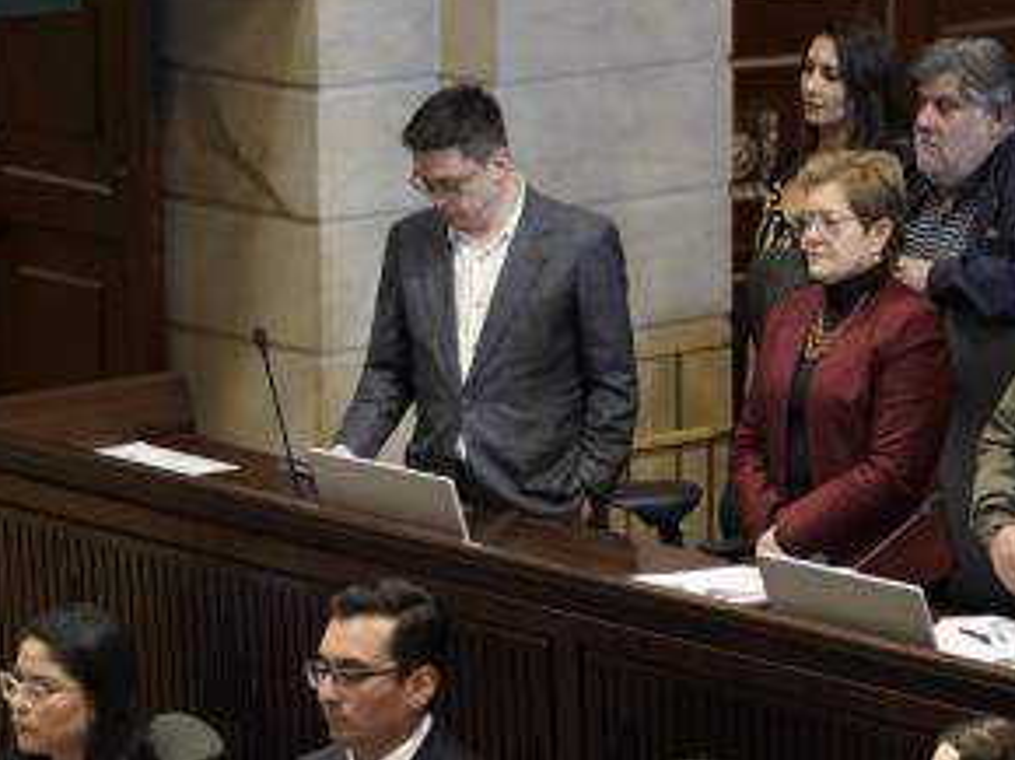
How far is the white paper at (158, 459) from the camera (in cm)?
1836.6
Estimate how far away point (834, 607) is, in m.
15.415
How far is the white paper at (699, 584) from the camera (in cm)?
1615.8
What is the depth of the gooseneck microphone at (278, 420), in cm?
1775.3
